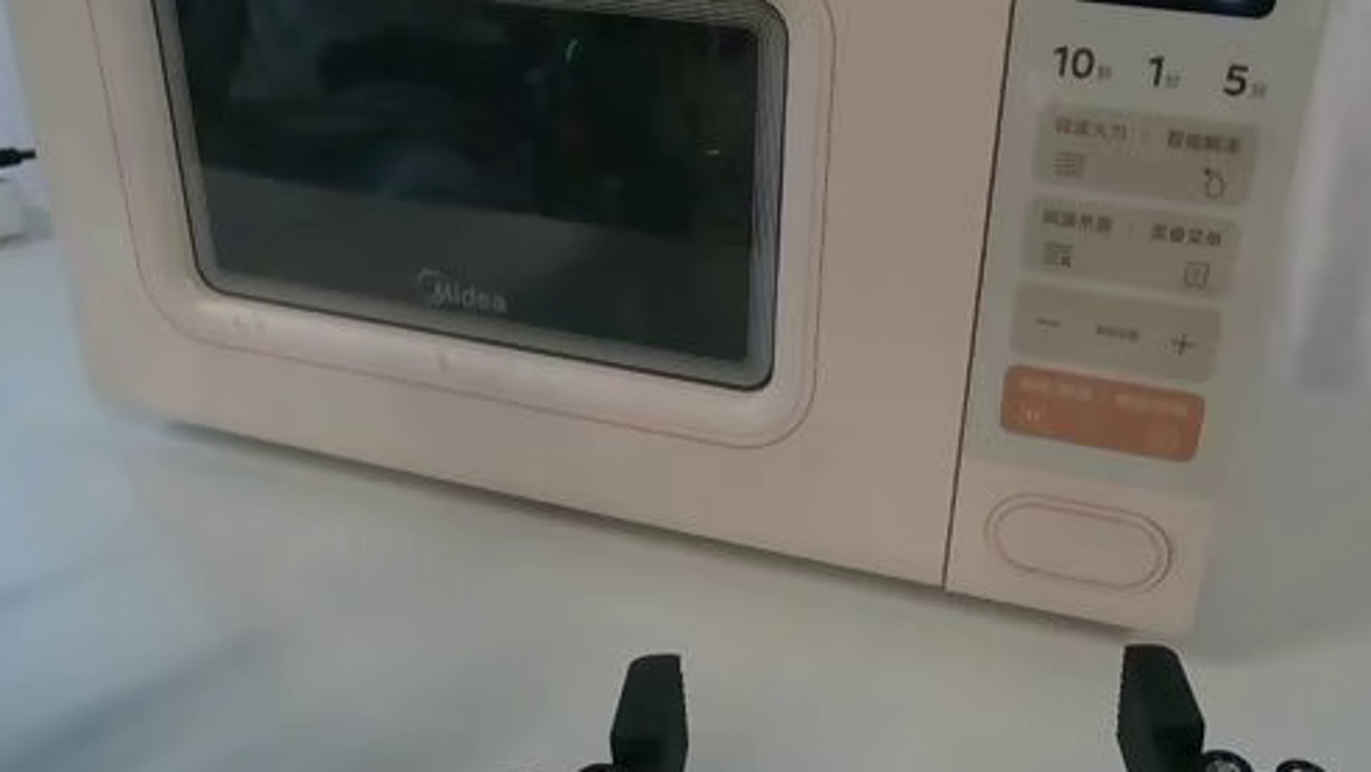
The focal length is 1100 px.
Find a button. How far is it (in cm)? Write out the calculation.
Position in the image: (1104, 547)
Endpoints: (989, 525), (1170, 559)
Apparent span = √((1170 − 989)² + (559 − 525)²) = 184 px
Real span ≈ 5.7 cm
Depth = focal length × real span ÷ apparent span = 1100 × 5.7 ÷ 184 = 34.1 cm
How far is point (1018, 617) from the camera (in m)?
0.378
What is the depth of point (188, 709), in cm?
31.2
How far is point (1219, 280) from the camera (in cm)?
30.8
